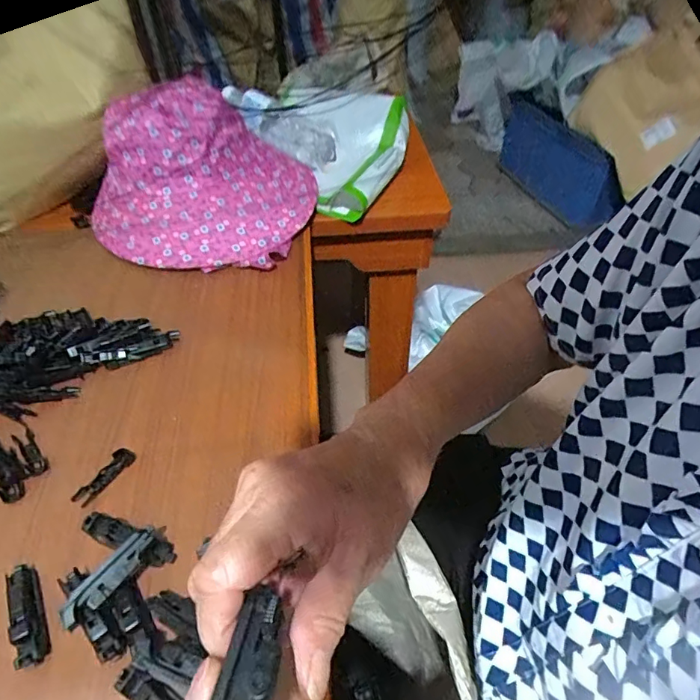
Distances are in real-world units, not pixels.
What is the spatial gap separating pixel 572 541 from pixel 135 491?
331 mm

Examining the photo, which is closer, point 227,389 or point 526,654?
point 526,654

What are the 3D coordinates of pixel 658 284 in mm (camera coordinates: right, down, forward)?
(168, -36, 264)

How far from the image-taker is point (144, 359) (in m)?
0.502

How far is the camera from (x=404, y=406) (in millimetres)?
265

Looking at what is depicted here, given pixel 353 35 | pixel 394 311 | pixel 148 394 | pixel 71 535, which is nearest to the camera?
pixel 71 535

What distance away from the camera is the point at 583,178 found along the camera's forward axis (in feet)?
5.763

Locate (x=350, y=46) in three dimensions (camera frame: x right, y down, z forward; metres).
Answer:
(0.001, -1.043, 1.673)

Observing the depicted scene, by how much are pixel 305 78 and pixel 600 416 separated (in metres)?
1.482

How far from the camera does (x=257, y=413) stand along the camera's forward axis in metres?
0.460

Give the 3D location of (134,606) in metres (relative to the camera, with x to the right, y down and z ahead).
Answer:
(-0.147, 0.175, 0.331)

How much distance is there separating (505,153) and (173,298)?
1.772 metres

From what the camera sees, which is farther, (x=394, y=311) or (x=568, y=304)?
(x=394, y=311)

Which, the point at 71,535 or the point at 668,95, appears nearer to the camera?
the point at 71,535

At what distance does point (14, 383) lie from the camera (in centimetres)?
46.2

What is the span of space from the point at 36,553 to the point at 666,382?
0.442 metres

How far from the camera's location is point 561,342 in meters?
0.352

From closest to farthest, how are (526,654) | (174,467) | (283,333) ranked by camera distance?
(526,654) < (174,467) < (283,333)

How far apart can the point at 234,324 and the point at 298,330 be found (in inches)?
2.85

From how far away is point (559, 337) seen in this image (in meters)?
0.349

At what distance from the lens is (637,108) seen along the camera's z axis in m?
1.547

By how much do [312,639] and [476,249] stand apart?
1.668 m

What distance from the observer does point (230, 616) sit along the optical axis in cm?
18.0
